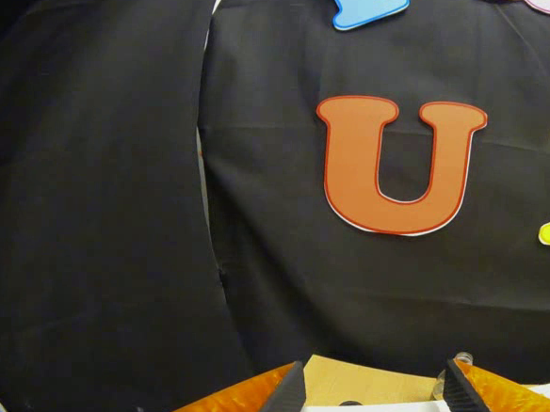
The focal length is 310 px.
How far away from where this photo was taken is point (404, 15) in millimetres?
487

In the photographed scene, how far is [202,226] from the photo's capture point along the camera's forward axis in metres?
0.69

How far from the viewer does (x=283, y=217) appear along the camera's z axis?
67.4 centimetres

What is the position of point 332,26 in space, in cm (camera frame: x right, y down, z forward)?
(8.3, -46.6, 57.0)

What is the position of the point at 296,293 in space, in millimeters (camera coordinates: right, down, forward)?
(43, 236, 693)

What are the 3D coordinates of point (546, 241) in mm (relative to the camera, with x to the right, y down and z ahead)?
(529, 69, 412)

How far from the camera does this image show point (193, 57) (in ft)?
1.99

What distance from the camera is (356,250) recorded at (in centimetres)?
61.0

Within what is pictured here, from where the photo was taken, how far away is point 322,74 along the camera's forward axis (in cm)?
60.0

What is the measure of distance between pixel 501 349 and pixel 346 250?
47.3cm

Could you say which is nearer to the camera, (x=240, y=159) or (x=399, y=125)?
(x=399, y=125)

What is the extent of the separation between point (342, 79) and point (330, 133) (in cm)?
13.8

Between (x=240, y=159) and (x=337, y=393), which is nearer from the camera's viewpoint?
(x=337, y=393)

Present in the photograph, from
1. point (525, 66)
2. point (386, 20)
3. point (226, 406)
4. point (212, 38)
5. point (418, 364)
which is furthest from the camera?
point (212, 38)

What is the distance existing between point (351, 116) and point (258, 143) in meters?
0.21

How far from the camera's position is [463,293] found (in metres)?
0.51

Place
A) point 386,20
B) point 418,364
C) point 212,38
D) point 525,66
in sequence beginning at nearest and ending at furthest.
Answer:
point 525,66
point 386,20
point 418,364
point 212,38

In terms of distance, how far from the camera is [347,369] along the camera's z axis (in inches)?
22.00

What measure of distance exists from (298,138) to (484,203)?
0.42 metres

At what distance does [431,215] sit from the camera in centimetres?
53.1

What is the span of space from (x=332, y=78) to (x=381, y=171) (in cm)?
25.7

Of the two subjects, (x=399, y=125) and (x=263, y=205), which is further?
(x=263, y=205)

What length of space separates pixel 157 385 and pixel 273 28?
3.288 feet
